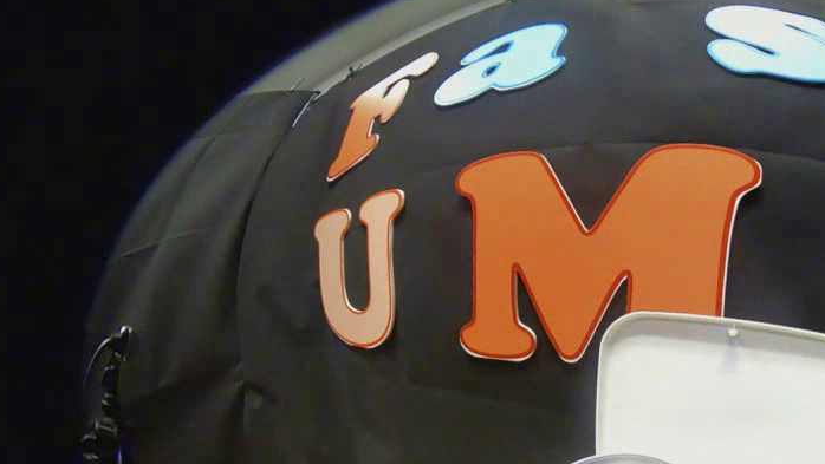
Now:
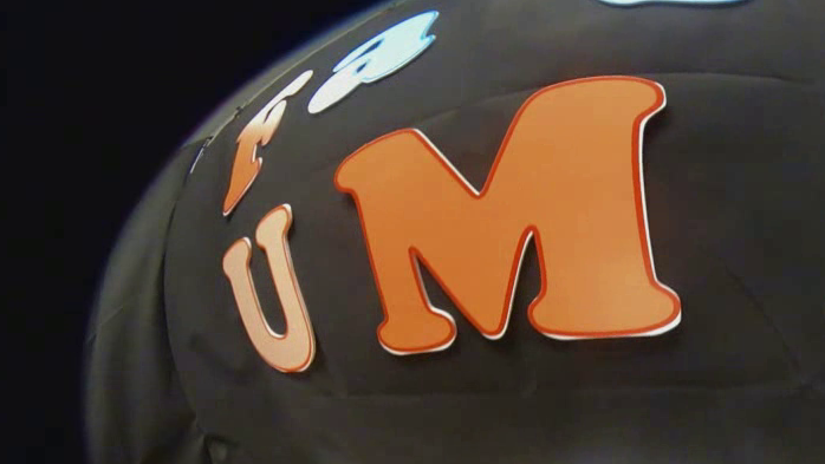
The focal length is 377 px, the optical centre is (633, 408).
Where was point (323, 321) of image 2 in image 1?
[405, 308]
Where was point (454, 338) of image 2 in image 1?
[532, 353]
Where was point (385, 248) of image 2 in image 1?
[490, 258]
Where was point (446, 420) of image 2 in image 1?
[498, 426]
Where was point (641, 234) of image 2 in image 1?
[718, 296]
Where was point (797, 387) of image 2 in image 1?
out of view
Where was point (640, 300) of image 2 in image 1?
hidden
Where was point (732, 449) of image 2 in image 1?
out of view
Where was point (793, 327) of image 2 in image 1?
out of view
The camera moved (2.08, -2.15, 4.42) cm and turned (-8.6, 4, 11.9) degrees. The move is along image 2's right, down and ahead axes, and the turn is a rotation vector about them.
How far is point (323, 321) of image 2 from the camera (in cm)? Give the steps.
Match in image 1: (405, 308)
Lens distortion: too large to triangulate
Depth ≈ 35.1 cm
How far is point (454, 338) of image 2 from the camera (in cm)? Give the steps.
Match in image 1: (532, 353)
Lens distortion: too large to triangulate
Depth ≈ 35.9 cm
